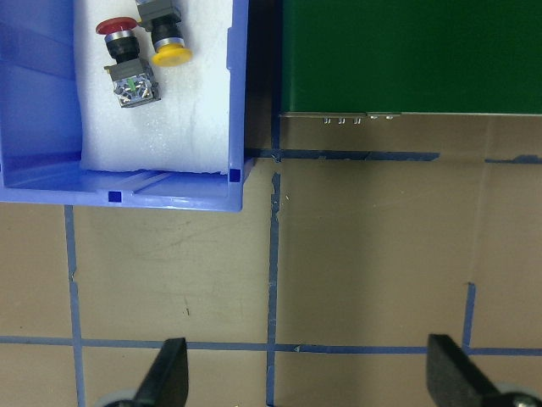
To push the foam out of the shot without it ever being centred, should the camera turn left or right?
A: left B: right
B: right
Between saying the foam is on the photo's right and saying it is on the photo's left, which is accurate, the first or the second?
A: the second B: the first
A: the second
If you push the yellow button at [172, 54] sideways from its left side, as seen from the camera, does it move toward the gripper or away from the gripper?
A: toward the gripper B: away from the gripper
A: toward the gripper
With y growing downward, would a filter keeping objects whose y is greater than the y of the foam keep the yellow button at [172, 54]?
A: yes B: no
B: no
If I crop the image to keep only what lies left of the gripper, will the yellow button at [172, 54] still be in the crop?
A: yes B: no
A: yes
